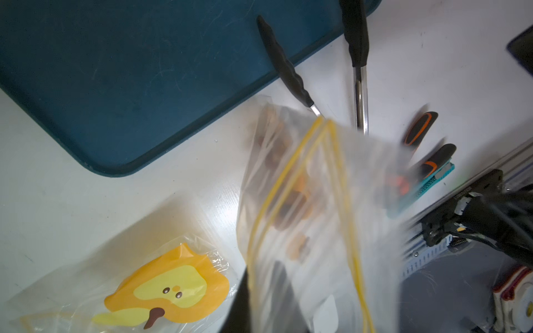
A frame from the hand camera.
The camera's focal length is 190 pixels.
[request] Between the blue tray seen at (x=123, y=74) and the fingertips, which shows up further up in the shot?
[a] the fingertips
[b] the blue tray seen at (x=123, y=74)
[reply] b
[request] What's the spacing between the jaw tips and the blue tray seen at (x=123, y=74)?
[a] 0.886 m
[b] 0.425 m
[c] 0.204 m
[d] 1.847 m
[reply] c
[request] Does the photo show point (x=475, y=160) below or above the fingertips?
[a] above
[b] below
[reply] a
